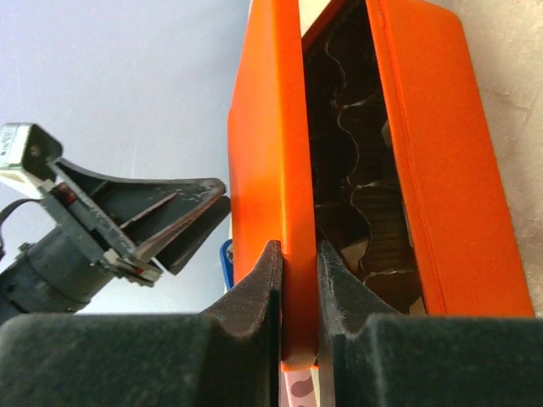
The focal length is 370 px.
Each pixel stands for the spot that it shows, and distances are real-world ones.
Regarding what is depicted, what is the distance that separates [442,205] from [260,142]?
0.084 m

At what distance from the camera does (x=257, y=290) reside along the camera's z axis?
93mm

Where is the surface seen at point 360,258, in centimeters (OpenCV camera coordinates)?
(4.4, 2.7, 18.0)

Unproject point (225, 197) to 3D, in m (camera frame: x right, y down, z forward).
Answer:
(-0.039, -0.005, 0.320)

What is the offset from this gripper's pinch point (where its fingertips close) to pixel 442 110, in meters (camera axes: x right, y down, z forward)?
(0.061, -0.058, 0.003)

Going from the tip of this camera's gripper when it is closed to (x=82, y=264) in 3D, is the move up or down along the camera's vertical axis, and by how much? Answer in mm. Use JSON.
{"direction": "down", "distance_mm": 26}

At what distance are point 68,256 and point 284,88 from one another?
21.7 centimetres

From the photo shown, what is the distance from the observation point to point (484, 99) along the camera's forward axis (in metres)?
0.167

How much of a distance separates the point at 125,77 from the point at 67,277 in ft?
0.935

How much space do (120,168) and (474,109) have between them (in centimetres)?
44.2

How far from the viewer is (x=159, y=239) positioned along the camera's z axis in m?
0.270

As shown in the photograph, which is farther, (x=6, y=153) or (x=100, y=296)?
(x=100, y=296)

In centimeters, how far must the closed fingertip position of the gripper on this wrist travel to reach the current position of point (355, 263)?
6.3

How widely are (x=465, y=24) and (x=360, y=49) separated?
0.053m

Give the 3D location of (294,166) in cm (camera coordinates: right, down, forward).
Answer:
(0.8, -1.3, 12.7)

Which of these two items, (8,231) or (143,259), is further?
(8,231)

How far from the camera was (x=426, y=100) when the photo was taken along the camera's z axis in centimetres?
14.9

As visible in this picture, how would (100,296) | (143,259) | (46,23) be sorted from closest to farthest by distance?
1. (143,259)
2. (46,23)
3. (100,296)

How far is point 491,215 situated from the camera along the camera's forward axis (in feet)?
0.486

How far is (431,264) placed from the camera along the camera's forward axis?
0.429 feet

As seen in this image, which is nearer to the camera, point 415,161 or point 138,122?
point 415,161

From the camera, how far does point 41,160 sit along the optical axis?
0.982 feet

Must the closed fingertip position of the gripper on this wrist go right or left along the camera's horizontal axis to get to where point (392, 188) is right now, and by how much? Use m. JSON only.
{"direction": "right", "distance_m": 0.048}

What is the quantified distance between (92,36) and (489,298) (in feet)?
1.566

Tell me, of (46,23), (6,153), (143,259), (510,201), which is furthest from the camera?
(46,23)

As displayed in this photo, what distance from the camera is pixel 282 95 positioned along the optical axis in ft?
0.438

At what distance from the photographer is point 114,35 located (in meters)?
0.448
